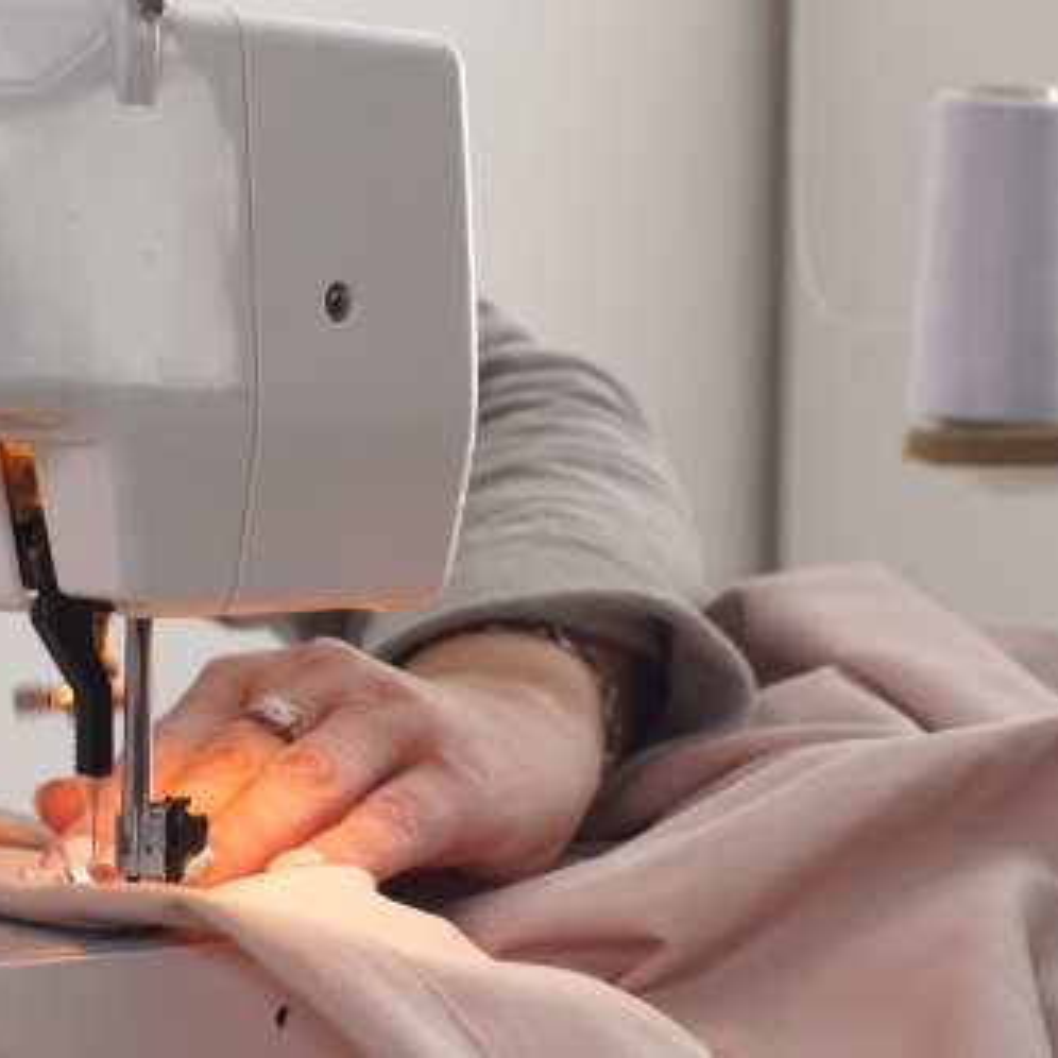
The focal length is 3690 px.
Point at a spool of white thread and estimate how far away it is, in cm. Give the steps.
Location: (1005, 259)
Opposite edges: (995, 422), (1014, 90)
Size in pixels = √((1014 − 995)² + (422 − 90)²) = 333 px
Actual size ≈ 12.9 cm
Distance = focal length × actual size ÷ size in pixels = 3690 × 12.9 ÷ 333 = 142.9 cm
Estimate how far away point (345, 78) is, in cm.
75.6
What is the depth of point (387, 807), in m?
0.824
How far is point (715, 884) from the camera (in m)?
0.782
